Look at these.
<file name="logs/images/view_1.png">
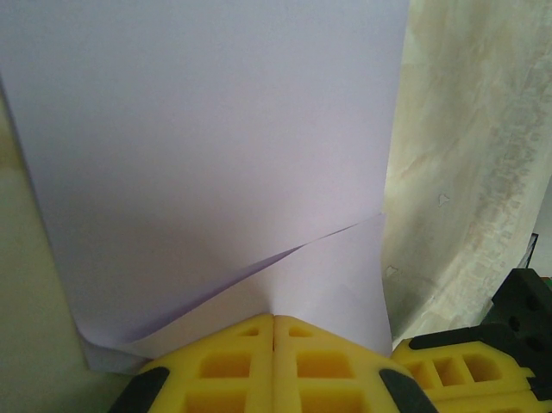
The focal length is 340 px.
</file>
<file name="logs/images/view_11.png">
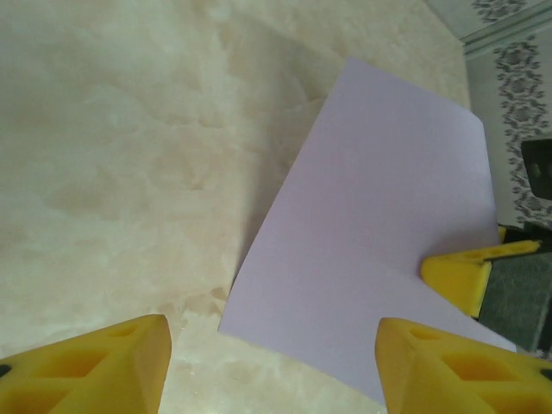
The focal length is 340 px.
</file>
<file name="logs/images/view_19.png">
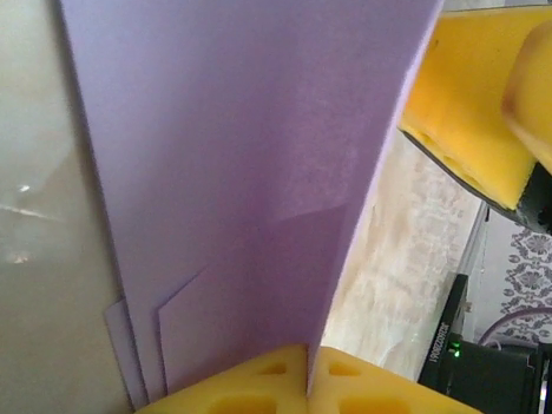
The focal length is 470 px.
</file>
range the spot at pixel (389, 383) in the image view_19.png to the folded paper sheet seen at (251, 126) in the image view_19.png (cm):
5
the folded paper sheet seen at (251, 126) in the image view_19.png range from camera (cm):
7
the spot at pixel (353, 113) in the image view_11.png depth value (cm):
21
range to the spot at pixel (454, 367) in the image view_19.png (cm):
34
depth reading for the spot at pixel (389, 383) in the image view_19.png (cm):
7
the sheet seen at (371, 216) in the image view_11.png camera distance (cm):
21
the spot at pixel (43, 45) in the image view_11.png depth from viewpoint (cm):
17
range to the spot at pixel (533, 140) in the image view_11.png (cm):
22
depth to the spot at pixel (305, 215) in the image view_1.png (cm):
9
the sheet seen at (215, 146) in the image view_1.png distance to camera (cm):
7
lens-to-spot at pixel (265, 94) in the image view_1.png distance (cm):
7
